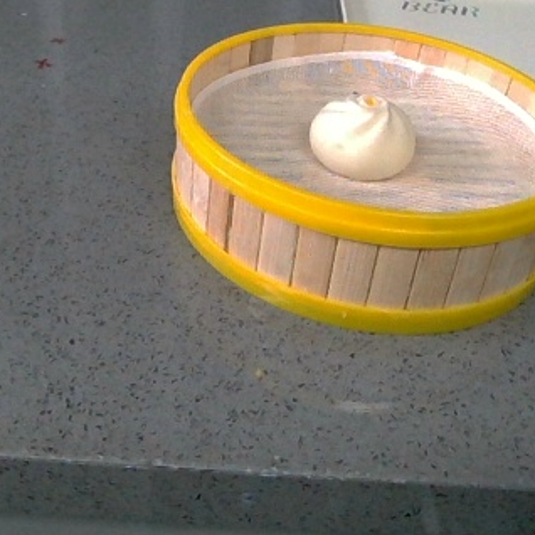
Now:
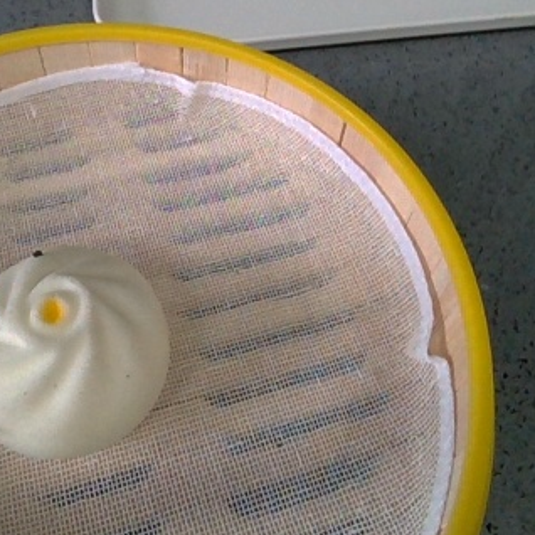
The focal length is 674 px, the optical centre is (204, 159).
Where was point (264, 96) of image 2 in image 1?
[464, 73]
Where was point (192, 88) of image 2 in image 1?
[422, 69]
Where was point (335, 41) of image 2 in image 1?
hidden
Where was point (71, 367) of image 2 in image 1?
[378, 121]
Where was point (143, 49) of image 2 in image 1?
[399, 44]
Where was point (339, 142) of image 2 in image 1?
[506, 93]
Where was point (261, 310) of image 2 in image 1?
[456, 158]
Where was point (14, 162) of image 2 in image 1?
[318, 88]
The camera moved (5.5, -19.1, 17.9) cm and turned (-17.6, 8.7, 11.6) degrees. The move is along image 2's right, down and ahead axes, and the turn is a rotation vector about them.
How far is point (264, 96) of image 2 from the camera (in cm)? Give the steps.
Match in image 1: (464, 73)
Lens distortion: small
Without the rotation = (464, 73) rotated by (17.6, -8.7, -11.6) degrees = (327, -188)
Parallax in y = -188 − 96 = -284 px
Pixels from centre = -188 − 159 = -347 px
Depth = (focal length × move down − pixels from centre × move ahead) ÷ parallax = (674 × (-19.1) − (-347) × 17.9) ÷ (-284) = (-12873.4 − (-6211.3)) ÷ (-284) = -6662.1 ÷ (-284) = 23.5 cm
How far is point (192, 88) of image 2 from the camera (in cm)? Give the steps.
Match in image 1: (422, 69)
Lens distortion: small
Without the rotation = (422, 69) rotated by (17.6, -8.7, -11.6) degrees = (284, -186)
Parallax in y = -186 − 88 = -274 px
Pixels from centre = -186 − 159 = -345 px
Depth = (focal length × move down − pixels from centre × move ahead) ÷ parallax = (674 × (-19.1) − (-345) × 17.9) ÷ (-274) = (-12873.4 − (-6175.5)) ÷ (-274) = -6697.9 ÷ (-274) = 24.4 cm
